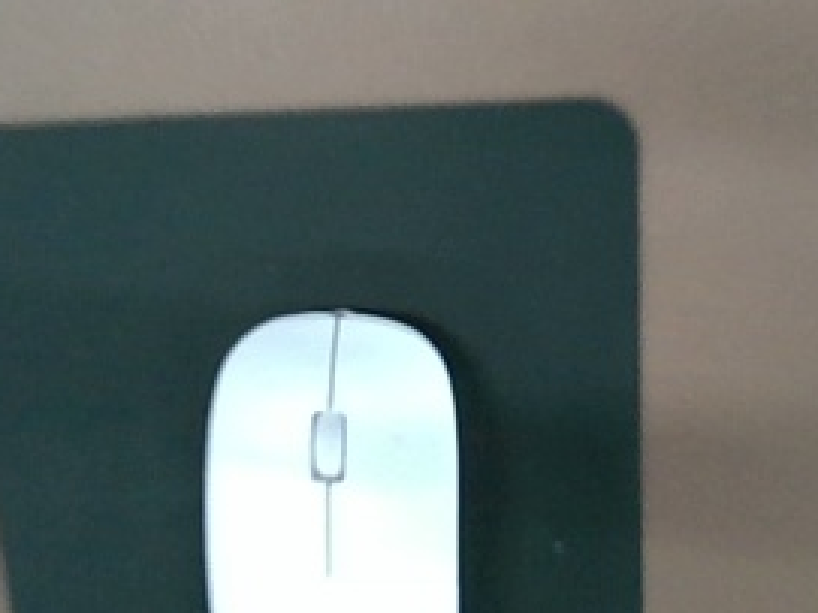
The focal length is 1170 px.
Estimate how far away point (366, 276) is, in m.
0.269
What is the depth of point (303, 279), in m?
0.270
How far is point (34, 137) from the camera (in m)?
0.265
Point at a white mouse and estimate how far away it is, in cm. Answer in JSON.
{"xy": [330, 415], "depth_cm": 25.6}
